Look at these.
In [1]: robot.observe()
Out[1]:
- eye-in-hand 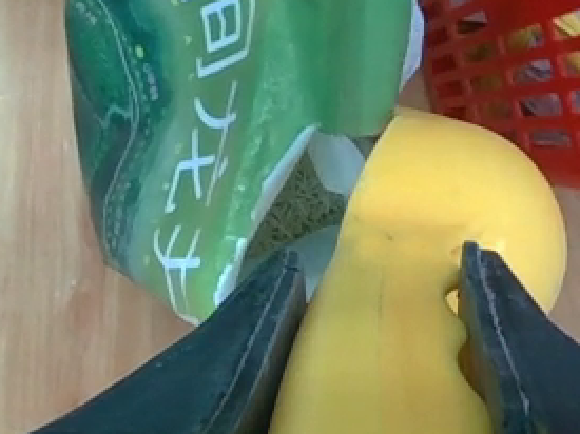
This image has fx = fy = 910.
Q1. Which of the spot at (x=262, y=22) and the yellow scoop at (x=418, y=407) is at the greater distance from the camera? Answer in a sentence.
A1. The more distant is the spot at (x=262, y=22).

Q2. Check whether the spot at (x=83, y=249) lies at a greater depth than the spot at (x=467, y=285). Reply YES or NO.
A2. YES.

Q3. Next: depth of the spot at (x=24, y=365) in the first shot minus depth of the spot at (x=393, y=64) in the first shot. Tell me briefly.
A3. Around 24.7cm deeper.

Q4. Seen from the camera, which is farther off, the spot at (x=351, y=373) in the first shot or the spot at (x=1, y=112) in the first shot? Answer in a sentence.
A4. The spot at (x=1, y=112) in the first shot is further.

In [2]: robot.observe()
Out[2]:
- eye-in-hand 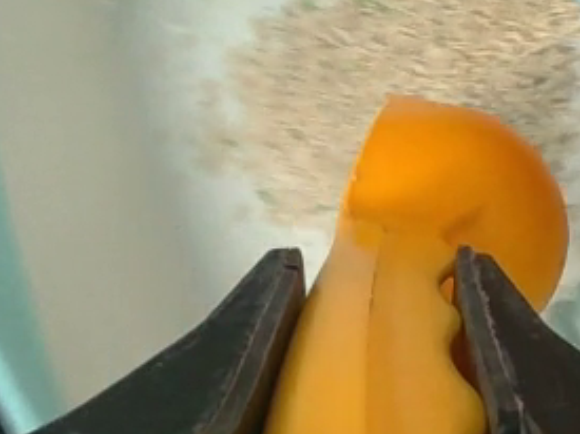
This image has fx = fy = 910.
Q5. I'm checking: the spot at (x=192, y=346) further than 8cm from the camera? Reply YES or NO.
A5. YES.

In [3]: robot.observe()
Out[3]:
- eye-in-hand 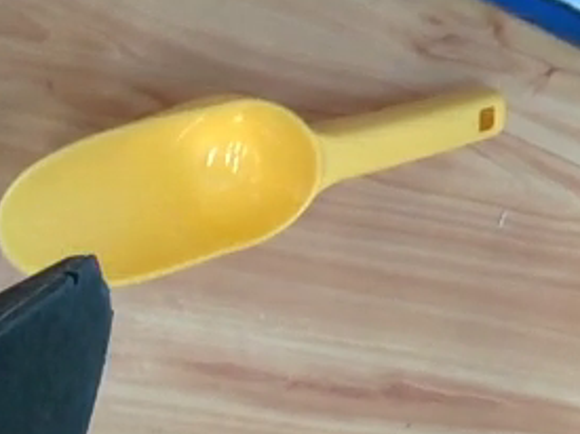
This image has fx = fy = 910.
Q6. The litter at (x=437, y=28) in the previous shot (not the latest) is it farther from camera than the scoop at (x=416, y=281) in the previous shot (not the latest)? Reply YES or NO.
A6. YES.

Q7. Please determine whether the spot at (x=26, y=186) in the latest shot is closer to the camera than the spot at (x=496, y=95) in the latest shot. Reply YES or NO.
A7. YES.

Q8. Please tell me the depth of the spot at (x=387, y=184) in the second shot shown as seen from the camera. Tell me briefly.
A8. 16.9cm.

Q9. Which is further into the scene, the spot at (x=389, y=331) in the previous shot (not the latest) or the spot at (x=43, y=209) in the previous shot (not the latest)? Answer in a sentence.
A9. The spot at (x=43, y=209) in the previous shot (not the latest) is further.

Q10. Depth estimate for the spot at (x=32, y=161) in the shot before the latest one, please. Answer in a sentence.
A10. The spot at (x=32, y=161) in the shot before the latest one sits about 48.7cm away.

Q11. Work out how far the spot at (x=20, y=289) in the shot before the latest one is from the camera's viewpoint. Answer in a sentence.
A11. The spot at (x=20, y=289) in the shot before the latest one sits about 42.7cm away.

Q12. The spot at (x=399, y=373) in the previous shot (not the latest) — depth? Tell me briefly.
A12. Looks like 10.1cm.

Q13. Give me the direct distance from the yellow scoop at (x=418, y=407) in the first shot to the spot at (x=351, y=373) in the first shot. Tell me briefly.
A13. Just about 1.0cm.

